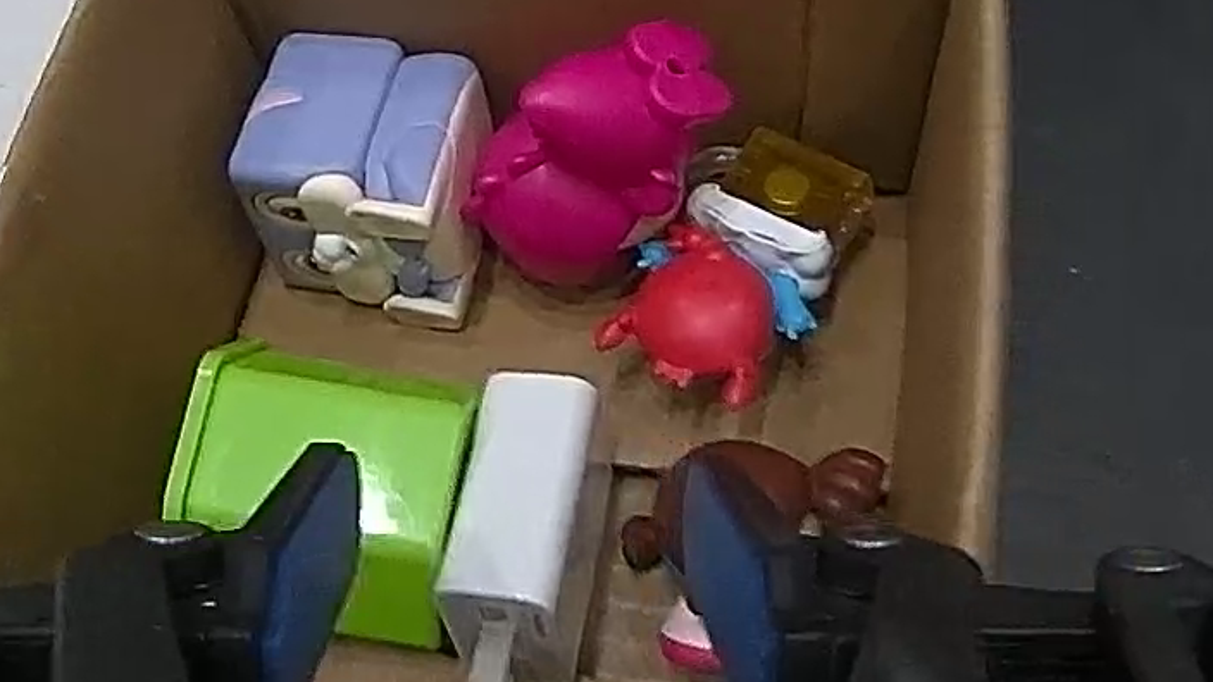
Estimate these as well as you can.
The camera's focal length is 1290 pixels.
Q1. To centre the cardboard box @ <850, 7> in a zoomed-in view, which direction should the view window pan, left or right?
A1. right

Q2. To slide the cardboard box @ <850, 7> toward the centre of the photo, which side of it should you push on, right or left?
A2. right

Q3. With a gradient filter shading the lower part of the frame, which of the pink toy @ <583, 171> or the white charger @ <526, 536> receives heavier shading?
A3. the white charger

